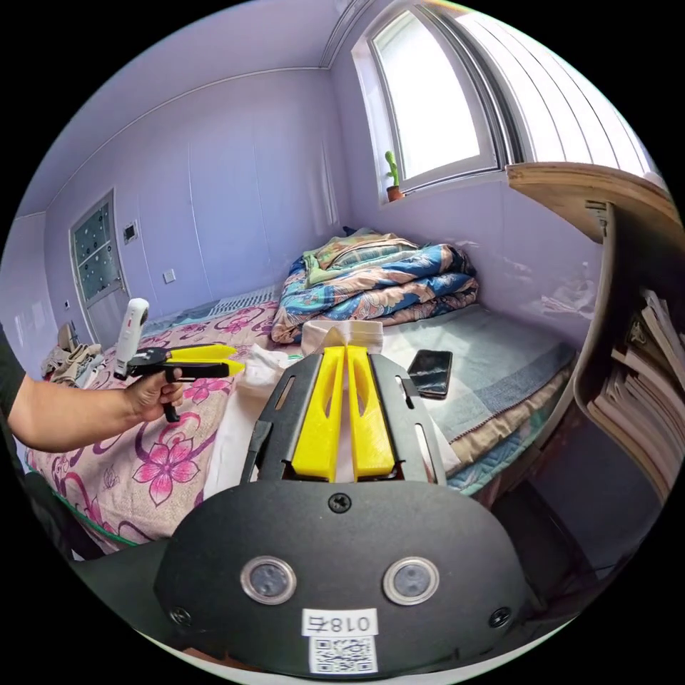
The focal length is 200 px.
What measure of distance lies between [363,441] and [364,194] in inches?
58.93

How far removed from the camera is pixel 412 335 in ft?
1.679

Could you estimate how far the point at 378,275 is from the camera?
0.512 m

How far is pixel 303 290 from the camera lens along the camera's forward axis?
2.024 ft

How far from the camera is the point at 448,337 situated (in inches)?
18.89

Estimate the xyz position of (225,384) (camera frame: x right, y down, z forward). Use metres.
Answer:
(-0.265, 0.078, 0.402)

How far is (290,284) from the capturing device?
73.0 centimetres

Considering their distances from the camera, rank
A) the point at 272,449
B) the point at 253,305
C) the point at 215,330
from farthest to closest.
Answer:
the point at 253,305, the point at 215,330, the point at 272,449

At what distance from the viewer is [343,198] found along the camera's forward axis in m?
1.317

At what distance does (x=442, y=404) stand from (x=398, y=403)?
24.1 cm

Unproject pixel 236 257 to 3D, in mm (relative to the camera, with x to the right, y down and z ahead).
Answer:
(-814, -690, 1304)

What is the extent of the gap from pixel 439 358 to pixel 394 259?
0.403 metres

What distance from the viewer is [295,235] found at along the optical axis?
135.6 cm

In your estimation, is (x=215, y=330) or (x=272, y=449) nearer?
(x=272, y=449)

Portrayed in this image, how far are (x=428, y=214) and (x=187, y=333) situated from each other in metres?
1.197

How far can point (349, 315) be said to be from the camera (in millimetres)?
492

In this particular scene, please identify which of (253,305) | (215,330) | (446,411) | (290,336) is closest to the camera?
(446,411)

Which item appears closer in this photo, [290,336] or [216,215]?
[290,336]

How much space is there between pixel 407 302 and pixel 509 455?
1.405 ft

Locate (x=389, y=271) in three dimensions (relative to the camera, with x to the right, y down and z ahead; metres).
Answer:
(0.126, -0.212, 0.518)

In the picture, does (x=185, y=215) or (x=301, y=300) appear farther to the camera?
(x=185, y=215)

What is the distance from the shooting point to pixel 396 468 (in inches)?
2.38

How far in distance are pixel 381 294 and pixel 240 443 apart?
449 mm
